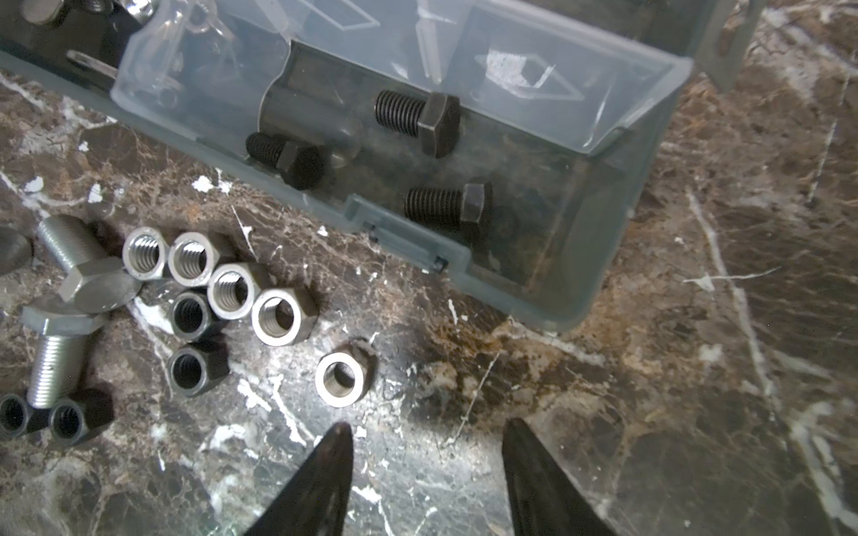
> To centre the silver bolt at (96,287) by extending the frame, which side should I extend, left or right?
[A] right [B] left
B
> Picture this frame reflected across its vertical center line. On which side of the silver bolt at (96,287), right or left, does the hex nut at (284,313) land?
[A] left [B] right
A
